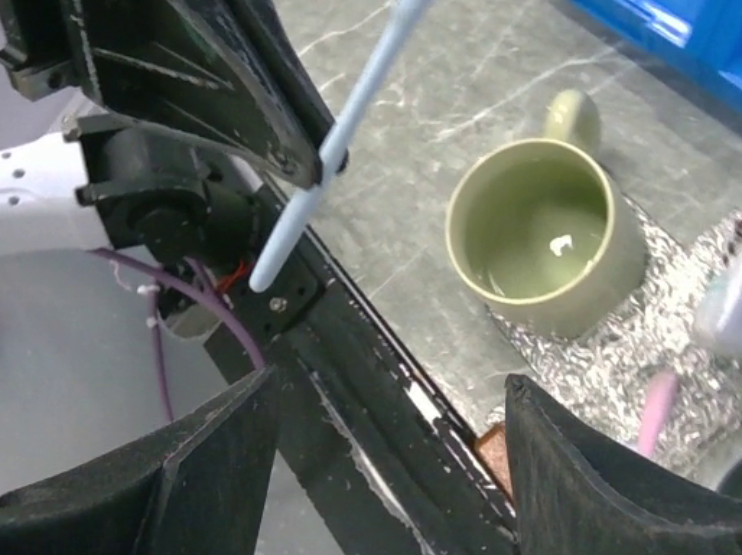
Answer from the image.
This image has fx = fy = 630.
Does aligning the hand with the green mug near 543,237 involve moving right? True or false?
true

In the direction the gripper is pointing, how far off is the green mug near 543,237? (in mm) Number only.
219

